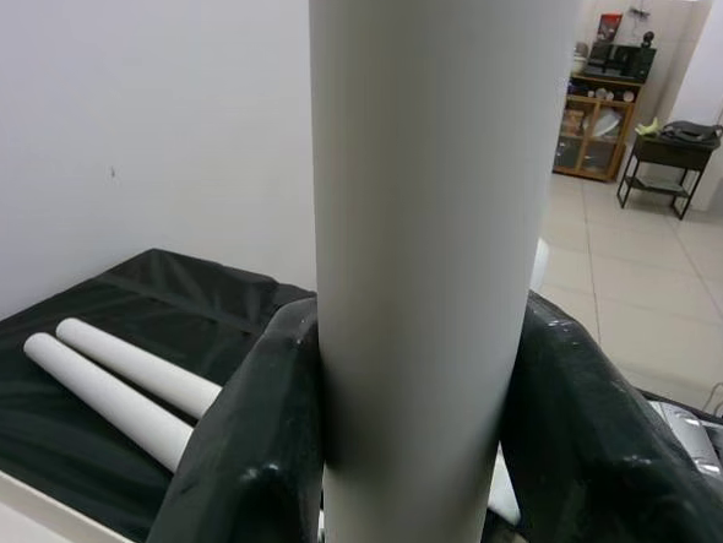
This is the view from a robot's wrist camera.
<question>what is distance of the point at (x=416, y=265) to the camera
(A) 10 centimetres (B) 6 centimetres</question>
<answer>(B)</answer>
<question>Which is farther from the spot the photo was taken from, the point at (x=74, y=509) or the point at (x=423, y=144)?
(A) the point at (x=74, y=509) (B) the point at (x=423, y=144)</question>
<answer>(A)</answer>
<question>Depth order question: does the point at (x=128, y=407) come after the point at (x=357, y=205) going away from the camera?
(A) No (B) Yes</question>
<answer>(B)</answer>
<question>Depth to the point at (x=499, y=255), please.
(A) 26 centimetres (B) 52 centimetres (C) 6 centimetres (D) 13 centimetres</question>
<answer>(C)</answer>
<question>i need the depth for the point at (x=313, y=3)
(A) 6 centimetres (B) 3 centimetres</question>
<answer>(A)</answer>
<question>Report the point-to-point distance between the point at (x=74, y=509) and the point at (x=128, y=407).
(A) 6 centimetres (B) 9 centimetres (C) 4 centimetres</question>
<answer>(B)</answer>
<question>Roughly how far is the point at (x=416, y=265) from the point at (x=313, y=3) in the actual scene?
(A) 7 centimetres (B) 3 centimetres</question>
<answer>(B)</answer>
